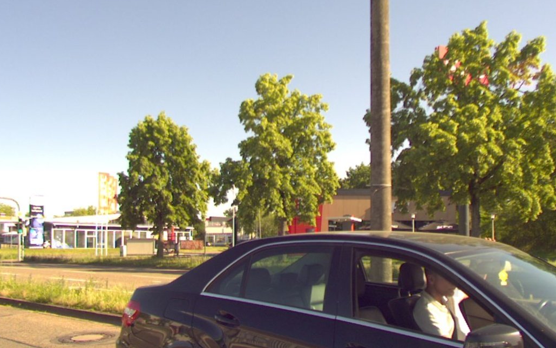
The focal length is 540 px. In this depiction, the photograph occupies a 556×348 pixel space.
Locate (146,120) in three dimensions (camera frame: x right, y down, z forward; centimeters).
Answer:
(-1048, -412, 4284)

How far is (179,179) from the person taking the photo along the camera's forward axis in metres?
43.5

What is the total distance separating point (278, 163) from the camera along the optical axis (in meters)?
33.2

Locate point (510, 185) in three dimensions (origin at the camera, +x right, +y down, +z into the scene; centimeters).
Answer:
(959, 48, 2265)

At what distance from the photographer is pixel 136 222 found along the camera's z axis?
41.6 m

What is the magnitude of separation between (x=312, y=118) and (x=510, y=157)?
12.5 metres

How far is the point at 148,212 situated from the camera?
130ft

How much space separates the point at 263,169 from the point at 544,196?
15.8 metres

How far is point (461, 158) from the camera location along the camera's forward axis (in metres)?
22.1

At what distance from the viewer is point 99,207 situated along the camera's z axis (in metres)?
58.3

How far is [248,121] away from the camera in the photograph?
3282 centimetres

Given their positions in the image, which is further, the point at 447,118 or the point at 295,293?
the point at 447,118

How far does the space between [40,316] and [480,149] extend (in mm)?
17495

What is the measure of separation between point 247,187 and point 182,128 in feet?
45.1

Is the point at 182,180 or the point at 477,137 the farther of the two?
the point at 182,180

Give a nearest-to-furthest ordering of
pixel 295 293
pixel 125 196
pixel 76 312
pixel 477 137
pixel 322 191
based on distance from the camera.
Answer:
pixel 295 293
pixel 76 312
pixel 477 137
pixel 322 191
pixel 125 196

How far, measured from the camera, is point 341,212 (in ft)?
154

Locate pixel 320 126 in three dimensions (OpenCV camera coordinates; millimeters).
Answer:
(2603, -2829, 33780)

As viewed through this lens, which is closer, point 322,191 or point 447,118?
point 447,118

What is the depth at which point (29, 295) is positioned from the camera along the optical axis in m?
11.3

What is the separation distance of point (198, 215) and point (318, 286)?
36.4 meters

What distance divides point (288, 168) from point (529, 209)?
45.4 feet

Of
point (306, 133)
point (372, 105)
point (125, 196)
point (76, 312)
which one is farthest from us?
point (125, 196)
